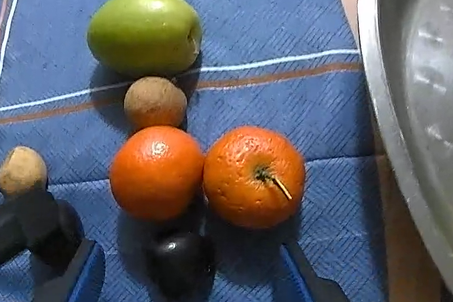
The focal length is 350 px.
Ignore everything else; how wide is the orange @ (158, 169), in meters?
Somewhere near 0.031 m.
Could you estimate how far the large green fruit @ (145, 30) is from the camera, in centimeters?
Approximately 12.8 cm.
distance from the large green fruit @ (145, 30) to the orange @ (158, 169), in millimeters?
Around 55 mm, point to point.
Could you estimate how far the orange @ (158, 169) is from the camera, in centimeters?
That's 11.6 cm.
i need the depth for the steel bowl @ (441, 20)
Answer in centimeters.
Somewhere near 13.2 cm.
